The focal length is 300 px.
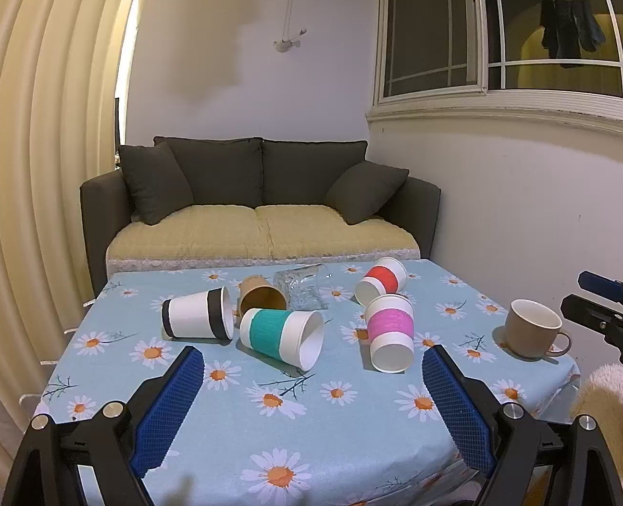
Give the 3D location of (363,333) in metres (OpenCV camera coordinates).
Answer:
(0.080, 0.122, 0.438)

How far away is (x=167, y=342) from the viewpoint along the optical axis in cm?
36.8

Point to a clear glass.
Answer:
[301,286]

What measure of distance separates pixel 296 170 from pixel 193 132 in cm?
60.5

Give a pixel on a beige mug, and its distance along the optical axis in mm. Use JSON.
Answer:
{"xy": [534, 328], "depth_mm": 340}

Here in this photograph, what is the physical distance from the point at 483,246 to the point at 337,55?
1323 millimetres

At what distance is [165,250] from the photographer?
86.9 centimetres

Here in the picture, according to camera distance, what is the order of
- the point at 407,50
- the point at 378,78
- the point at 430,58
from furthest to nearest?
the point at 378,78, the point at 407,50, the point at 430,58

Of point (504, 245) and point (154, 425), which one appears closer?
point (154, 425)

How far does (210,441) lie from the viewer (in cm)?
23.2

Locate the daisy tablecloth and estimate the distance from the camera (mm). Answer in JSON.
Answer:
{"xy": [337, 433], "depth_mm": 258}

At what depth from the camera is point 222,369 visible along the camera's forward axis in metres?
0.34

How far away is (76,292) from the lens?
94.5 centimetres

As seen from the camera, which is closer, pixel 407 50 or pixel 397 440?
pixel 397 440

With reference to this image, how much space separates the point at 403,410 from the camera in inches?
11.32

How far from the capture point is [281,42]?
1325mm

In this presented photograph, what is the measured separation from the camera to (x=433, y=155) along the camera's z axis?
3.723 ft

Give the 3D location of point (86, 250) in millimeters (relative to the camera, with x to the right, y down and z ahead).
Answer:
(-762, -20, 793)

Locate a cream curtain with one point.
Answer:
(25, 164)

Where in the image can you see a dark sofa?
(260, 207)

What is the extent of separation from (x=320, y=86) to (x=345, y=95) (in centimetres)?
15.4

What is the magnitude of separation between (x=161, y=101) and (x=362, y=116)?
1141 millimetres

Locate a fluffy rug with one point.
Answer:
(602, 410)
